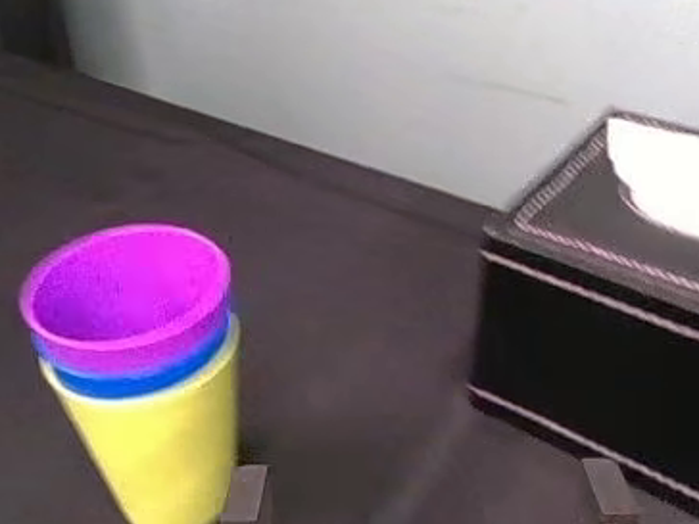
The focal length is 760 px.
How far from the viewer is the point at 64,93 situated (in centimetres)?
62.0

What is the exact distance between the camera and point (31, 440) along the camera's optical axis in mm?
333

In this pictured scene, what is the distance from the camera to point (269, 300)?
40.2 cm

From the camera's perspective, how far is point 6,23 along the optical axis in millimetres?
922

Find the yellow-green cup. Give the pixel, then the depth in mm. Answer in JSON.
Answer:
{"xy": [166, 448], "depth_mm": 252}

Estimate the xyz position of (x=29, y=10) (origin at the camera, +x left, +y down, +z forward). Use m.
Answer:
(0.372, -0.294, 0.885)

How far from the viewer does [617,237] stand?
274 mm

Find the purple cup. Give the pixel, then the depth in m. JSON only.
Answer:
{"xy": [127, 292], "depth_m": 0.274}

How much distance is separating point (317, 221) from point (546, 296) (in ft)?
0.676

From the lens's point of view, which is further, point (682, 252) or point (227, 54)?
point (227, 54)

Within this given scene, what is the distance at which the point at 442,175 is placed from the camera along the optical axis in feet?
2.643

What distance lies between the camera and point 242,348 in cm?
37.5

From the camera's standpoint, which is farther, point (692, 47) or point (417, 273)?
point (692, 47)

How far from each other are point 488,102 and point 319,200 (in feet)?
1.025

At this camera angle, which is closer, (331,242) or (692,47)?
(331,242)

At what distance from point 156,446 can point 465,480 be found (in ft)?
0.415

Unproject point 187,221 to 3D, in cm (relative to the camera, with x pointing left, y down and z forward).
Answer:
(9.8, -2.5, 46.4)

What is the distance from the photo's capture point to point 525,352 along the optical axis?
0.298 meters

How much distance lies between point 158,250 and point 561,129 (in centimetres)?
51.0
